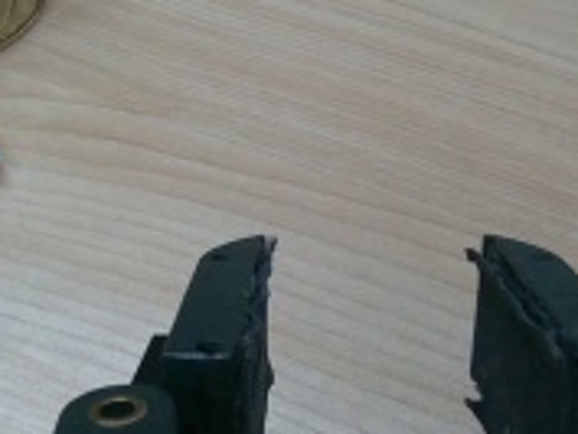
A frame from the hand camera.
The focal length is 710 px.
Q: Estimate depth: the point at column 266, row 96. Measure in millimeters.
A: 236 millimeters
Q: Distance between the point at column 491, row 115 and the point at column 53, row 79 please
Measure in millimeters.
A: 147 millimeters
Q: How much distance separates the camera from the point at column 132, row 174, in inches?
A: 8.6 inches
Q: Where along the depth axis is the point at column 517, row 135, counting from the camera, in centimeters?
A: 21.9 centimeters
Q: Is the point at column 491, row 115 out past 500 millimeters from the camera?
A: no
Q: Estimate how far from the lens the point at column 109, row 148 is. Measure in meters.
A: 0.226 meters
